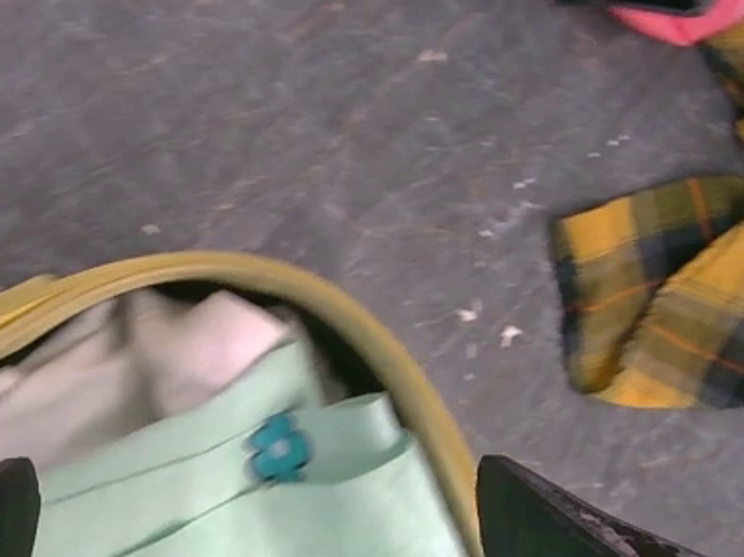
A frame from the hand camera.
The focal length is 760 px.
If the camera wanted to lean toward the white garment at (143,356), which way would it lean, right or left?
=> left
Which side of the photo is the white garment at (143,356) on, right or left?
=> left
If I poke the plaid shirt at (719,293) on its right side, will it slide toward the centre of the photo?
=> yes
